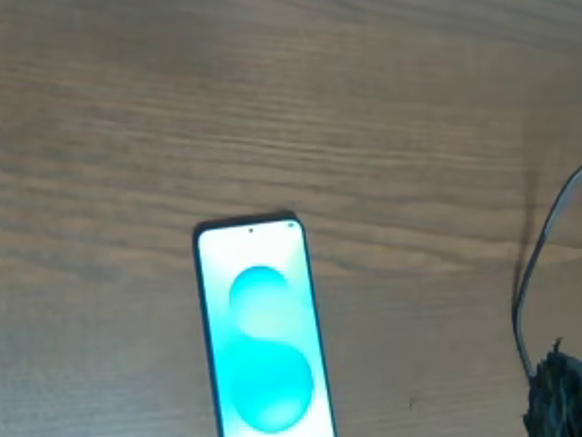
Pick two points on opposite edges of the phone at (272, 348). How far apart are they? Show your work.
Actual span ≈ 7.3 cm
Edges: (209, 358), (319, 342)
Span in pixels = √((319 - 209)² + (358 - 342)²) = 111 px
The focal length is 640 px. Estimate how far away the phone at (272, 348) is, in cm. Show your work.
Distance from the camera = focal length · actual span / span in pixels = 640 · 7.3 / 111 = 42.1 cm
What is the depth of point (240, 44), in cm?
44.7
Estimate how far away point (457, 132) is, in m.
0.505
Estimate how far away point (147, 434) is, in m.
0.368
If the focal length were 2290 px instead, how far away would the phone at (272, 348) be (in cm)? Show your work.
Distance from the camera = focal length · actual span / span in pixels = 2290 · 7.3 / 111 = 150.6 cm
